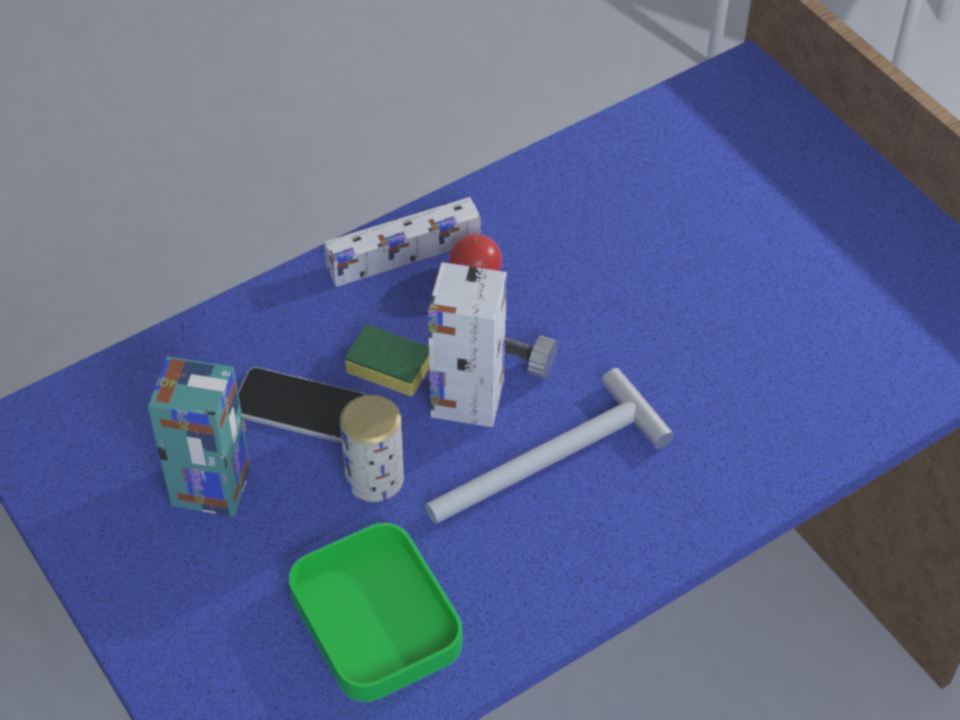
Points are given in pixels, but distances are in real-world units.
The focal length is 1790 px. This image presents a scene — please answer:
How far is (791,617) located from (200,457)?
1.35 metres

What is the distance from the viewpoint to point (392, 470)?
199.1 centimetres

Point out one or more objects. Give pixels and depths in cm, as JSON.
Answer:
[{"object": "box", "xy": [400, 241], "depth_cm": 221.0}, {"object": "tray", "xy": [375, 611], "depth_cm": 193.8}]

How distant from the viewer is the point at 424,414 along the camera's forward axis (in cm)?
210.5

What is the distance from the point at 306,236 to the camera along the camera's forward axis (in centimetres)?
347.3

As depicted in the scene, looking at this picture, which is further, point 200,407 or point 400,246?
point 400,246

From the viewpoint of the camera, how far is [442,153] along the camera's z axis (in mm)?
3614

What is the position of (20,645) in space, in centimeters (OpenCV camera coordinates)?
(-75.0, 46.6, 291.8)

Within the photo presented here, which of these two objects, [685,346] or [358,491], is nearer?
[358,491]

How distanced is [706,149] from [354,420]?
27.70 inches

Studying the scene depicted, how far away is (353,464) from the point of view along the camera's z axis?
6.488 feet

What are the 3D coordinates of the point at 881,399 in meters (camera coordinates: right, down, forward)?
(0.477, 0.047, 2.122)

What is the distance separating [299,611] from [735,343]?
2.073ft

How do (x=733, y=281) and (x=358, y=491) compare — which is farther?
(x=733, y=281)

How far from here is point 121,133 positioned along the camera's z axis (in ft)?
11.96

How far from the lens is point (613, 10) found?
3.88 meters

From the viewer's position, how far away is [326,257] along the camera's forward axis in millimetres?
2224

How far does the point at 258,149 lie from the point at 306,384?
5.194 feet
